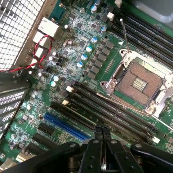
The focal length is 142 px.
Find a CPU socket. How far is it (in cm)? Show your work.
Position in the image: (140, 82)
Edges: (130, 98), (154, 59)
Size in pixels = √((154 - 130)² + (98 - 59)²) = 46 px
True size ≈ 6.8 cm
Depth = focal length · true size / size in pixels = 142 · 6.8 / 46 = 21.0 cm
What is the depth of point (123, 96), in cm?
21.8
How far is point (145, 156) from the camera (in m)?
0.09
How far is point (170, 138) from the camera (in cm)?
22.0
